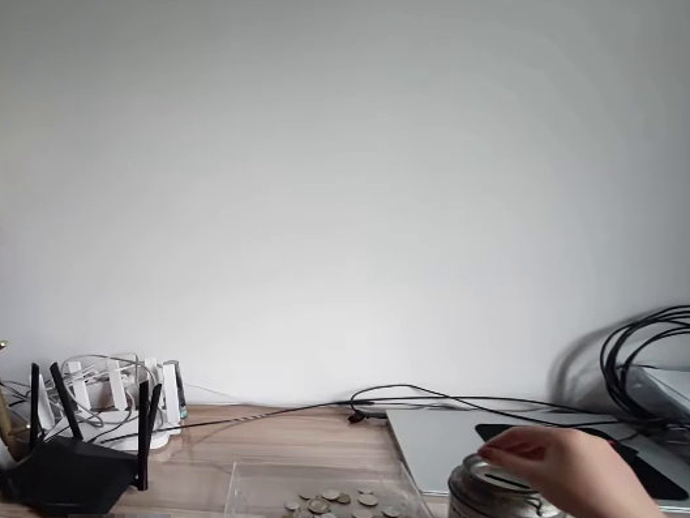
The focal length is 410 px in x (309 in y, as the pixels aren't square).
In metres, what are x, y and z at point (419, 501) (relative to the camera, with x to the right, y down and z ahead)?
(0.102, 0.425, 0.528)

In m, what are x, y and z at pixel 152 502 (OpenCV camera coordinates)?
(-0.251, 0.448, 0.454)

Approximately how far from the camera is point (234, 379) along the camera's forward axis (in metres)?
0.935

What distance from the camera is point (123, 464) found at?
0.496 metres

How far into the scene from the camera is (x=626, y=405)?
2.890 ft

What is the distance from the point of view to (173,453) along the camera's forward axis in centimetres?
64.5

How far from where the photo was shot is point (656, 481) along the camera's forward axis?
672mm

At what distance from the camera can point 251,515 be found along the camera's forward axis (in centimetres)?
45.7

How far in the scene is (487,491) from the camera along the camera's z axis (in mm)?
392

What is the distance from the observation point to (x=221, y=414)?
780 millimetres

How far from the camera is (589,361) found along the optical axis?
37.12 inches
